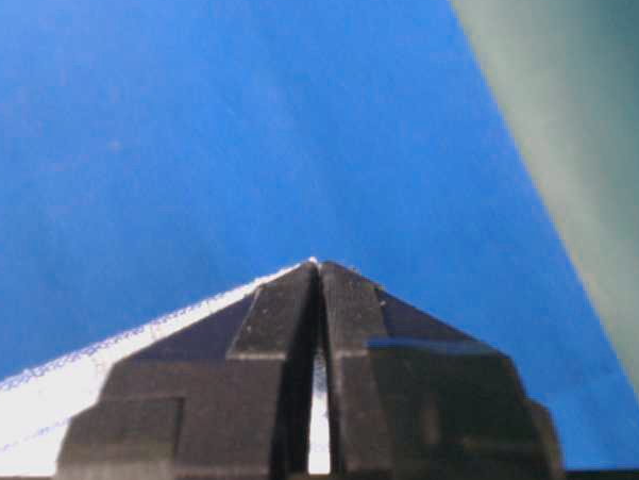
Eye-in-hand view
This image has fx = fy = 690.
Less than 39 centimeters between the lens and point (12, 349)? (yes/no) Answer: yes
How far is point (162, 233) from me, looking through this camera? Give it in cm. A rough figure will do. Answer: 28 centimeters
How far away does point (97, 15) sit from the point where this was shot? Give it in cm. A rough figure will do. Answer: 31 centimeters
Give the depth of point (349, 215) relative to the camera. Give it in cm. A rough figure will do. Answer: 29 centimeters
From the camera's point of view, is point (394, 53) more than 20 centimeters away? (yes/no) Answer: yes
